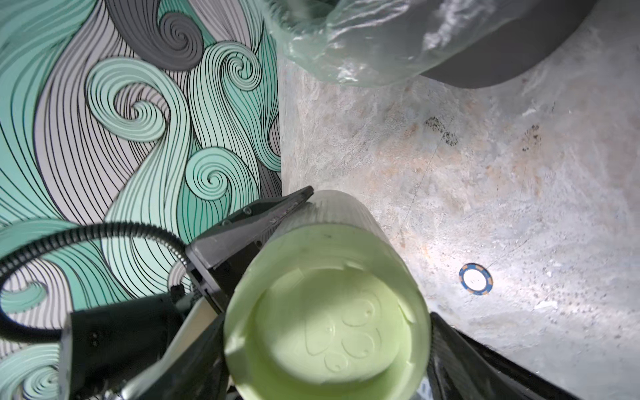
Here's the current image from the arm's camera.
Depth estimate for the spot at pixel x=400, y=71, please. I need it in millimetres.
The camera is 122 mm from the spot at pixel x=400, y=71.
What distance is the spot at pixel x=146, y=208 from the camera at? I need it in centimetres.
Approximately 55.4 cm.
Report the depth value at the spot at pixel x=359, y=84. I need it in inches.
Approximately 5.5 in.
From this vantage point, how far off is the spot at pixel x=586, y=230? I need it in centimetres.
It's about 22.6 cm away.
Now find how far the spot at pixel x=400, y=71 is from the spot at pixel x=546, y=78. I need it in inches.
~9.1 in
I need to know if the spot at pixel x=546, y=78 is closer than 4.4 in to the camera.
No.
